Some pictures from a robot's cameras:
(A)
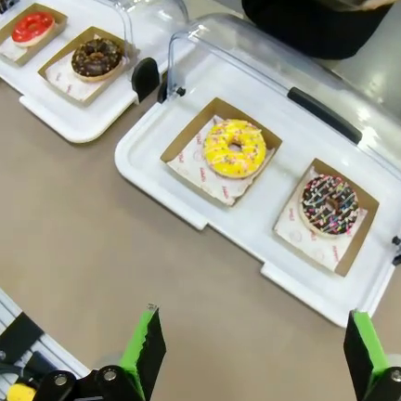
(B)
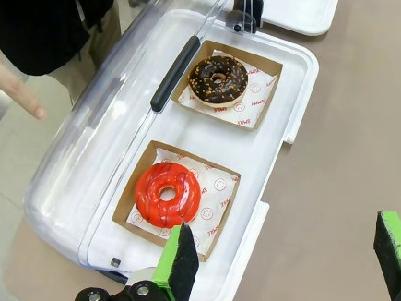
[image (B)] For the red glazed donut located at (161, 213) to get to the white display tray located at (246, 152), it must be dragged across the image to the right.
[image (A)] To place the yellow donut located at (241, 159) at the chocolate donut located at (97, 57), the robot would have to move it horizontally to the left in the image.
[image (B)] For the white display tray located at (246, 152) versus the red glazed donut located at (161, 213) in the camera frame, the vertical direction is up.
